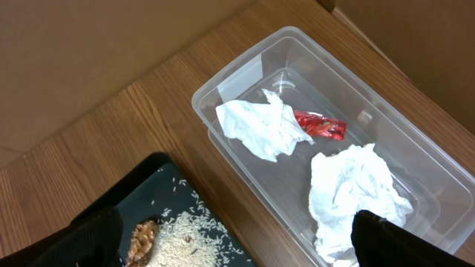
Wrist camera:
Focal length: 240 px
Question: do i go right to grab the red wrapper seen at (319, 125)? Yes or no?
Answer: yes

Question: How far past the fingertips, in the pointing direction, is the red wrapper seen at (319, 125)? (in millimetres) Just the number.
Answer: 264

